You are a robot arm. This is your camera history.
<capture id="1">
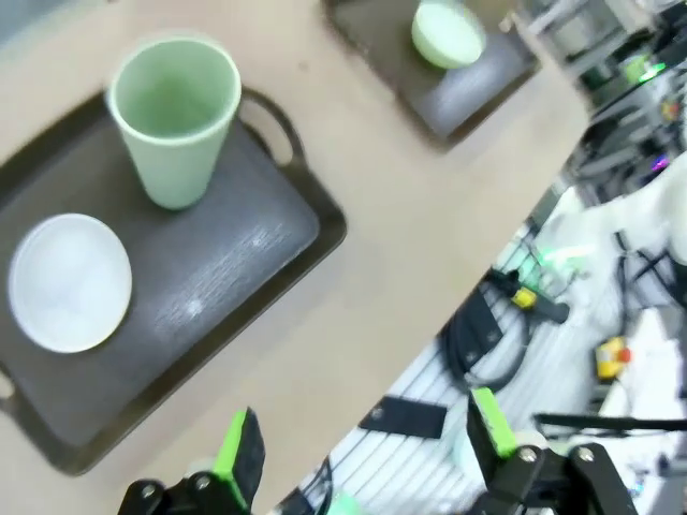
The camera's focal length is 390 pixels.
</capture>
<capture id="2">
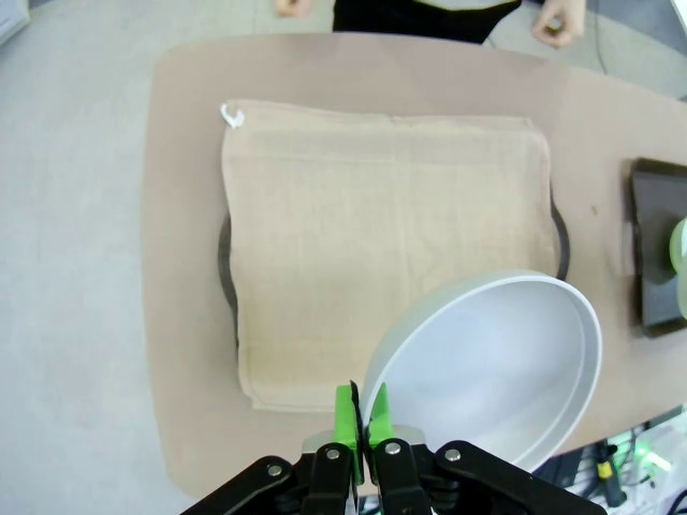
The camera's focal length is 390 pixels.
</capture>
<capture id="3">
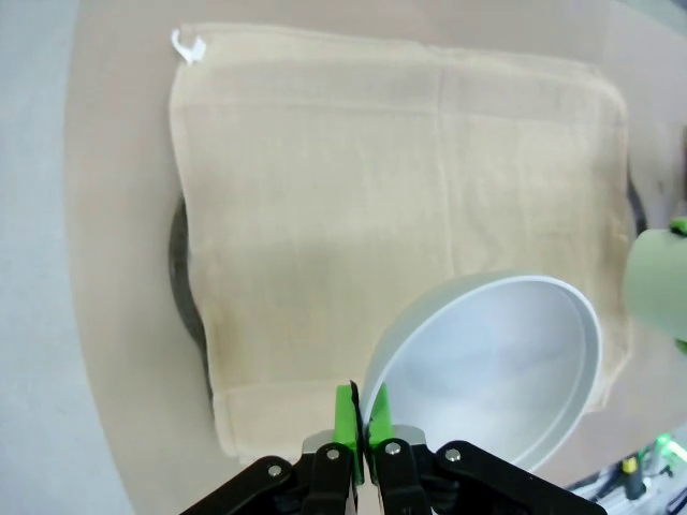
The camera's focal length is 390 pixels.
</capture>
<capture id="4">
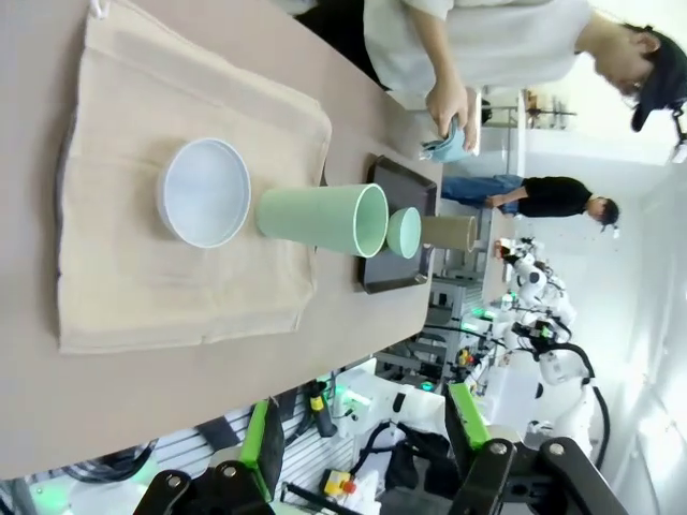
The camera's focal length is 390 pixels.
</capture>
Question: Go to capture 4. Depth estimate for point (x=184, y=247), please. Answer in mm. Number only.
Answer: 440

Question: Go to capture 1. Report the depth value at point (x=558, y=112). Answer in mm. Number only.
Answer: 777

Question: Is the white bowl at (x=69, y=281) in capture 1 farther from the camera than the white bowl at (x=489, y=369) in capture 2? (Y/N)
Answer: Y

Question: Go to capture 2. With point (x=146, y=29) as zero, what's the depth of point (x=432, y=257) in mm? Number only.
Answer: -608

